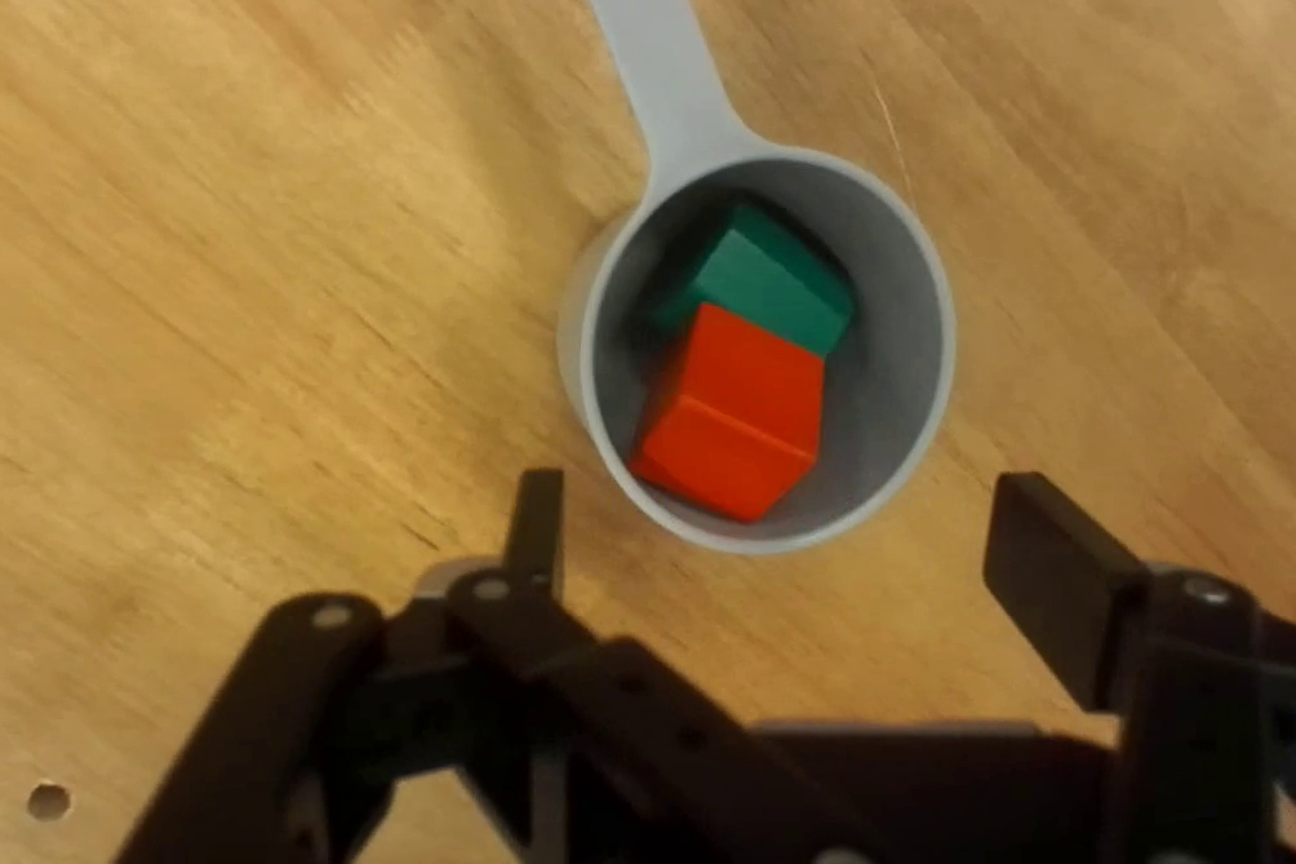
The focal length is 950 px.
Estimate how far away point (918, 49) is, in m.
0.260
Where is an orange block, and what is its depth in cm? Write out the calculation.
Location: (732, 416)
Edges: (699, 504), (774, 335)
Span in the image = √((774 − 699)² + (504 − 335)²) = 185 px
Actual span ≈ 4.1 cm
Distance = focal length × actual span ÷ span in the image = 950 × 4.1 ÷ 185 = 21.1 cm
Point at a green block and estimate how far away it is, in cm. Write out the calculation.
Location: (755, 274)
Edges: (695, 258), (811, 351)
Span in the image = √((811 − 695)² + (351 − 258)²) = 149 px
Actual span ≈ 3.6 cm
Distance = focal length × actual span ÷ span in the image = 950 × 3.6 ÷ 149 = 23.0 cm
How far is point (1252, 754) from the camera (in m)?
0.084
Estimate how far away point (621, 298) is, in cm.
24.5
